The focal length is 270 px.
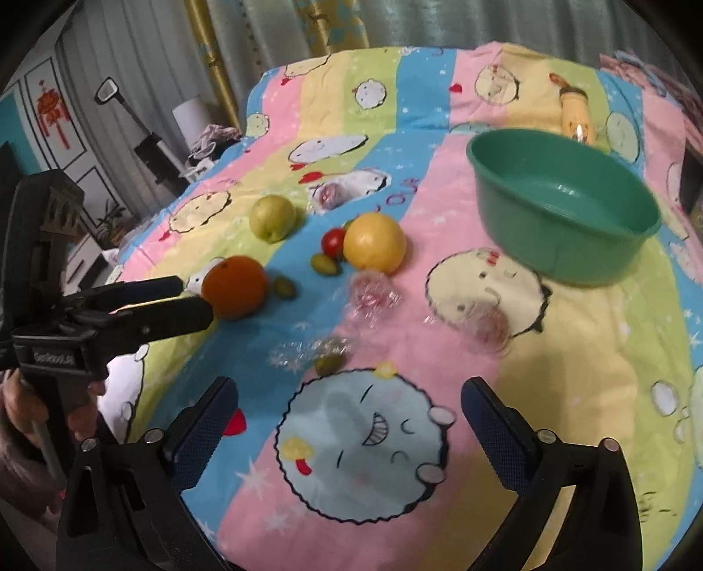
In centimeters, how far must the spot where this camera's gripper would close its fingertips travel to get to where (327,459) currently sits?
6.3

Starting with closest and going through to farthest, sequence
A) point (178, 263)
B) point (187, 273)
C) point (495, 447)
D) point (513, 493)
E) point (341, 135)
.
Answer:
point (495, 447)
point (513, 493)
point (187, 273)
point (178, 263)
point (341, 135)

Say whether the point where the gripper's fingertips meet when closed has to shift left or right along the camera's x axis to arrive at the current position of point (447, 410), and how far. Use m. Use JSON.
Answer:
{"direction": "right", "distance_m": 0.057}

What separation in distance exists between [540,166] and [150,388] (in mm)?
493

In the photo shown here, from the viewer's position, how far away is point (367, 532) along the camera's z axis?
109mm

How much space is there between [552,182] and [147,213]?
2539 millimetres

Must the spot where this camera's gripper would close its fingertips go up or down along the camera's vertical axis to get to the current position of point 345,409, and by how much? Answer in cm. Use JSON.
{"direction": "down", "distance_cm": 3.2}

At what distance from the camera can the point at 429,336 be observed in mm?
184

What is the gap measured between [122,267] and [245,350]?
16.69 inches

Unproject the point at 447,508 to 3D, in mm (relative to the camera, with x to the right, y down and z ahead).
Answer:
(53, 113, 108)

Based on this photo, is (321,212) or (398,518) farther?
(321,212)

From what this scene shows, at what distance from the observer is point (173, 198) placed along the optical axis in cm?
150.3

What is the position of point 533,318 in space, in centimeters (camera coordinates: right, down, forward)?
(13.8, 1.4, 17.0)

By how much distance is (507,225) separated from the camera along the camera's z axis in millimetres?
176

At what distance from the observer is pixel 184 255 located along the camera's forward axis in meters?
0.354

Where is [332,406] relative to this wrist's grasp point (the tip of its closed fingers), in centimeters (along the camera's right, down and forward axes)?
(-1.2, 3.1, 3.5)

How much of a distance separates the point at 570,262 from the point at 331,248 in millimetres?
204

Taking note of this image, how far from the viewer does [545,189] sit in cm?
24.3

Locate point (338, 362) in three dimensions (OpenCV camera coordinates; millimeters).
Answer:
(-8, 43, 184)

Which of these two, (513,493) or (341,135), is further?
(341,135)

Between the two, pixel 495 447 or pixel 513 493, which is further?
pixel 513 493

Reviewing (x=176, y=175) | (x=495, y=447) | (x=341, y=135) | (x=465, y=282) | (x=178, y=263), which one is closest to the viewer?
(x=495, y=447)

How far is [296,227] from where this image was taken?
1.035ft

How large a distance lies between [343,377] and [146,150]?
1548 millimetres

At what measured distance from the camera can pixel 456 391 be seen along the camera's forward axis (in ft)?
0.498

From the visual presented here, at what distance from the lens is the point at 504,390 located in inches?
5.66

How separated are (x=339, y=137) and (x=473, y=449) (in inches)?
23.42
